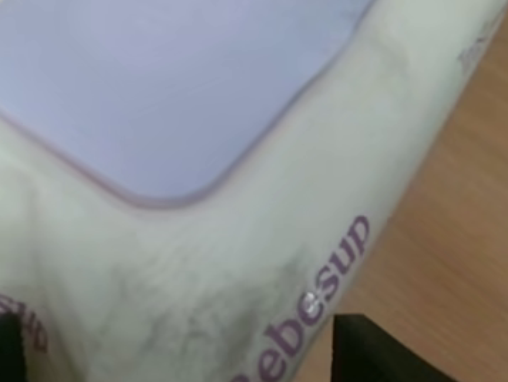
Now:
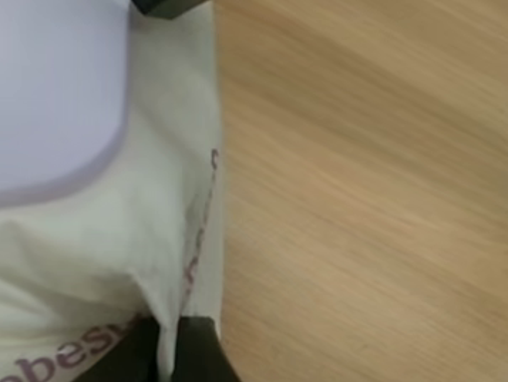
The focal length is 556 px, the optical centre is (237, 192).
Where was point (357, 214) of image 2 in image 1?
out of view
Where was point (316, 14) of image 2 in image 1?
out of view
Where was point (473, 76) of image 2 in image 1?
out of view
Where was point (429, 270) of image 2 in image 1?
out of view
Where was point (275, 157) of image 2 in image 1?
out of view
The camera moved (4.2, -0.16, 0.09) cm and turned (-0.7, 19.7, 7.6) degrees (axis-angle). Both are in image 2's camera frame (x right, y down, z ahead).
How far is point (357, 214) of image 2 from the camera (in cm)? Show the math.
Match in image 1: out of view, so can't triangulate
Depth ~ 24.2 cm
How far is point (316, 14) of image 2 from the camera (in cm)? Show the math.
Match in image 1: out of view, so can't triangulate
Depth ~ 30.2 cm
